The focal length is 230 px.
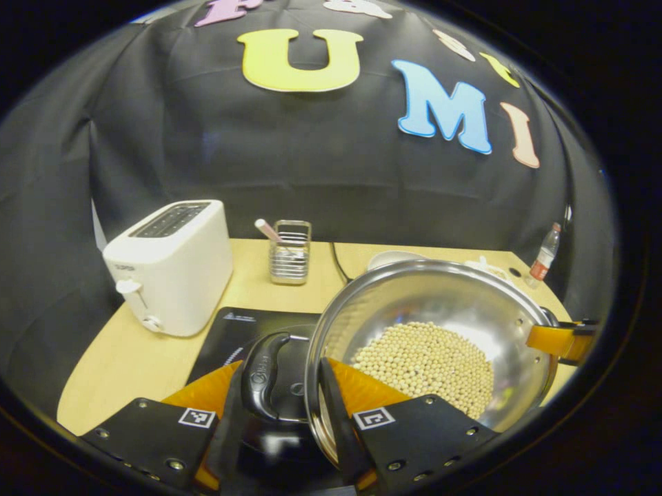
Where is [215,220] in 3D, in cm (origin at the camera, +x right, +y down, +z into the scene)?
(-20.6, -5.9, 35.5)

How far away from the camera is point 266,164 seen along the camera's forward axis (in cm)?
52.3

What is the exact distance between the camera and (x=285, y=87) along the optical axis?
1.377 ft

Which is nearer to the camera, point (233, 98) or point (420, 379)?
point (420, 379)

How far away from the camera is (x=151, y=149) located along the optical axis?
0.41 m

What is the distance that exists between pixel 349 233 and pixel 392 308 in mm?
450

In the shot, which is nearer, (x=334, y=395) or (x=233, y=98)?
(x=334, y=395)

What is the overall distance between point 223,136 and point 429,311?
2.029 ft

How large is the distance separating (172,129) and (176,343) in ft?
2.00

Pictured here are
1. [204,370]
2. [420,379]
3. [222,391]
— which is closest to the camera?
[222,391]

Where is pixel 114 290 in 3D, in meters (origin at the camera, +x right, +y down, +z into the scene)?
(-0.749, 0.171, 0.478)

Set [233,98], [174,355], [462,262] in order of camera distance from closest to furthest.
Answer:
[174,355], [233,98], [462,262]

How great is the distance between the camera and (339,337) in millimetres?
187

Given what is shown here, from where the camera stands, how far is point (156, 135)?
15.68 inches

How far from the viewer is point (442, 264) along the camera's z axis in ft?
0.85

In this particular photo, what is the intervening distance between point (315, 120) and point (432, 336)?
22.56 inches

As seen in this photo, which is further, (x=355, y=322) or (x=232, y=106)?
(x=232, y=106)

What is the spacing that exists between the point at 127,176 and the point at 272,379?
2.447 ft

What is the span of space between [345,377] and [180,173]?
651 millimetres

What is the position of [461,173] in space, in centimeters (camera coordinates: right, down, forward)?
(45.3, -27.6, 60.9)

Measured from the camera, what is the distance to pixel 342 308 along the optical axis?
0.19 meters

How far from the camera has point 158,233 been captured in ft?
0.82

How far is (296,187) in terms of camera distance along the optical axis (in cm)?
56.9
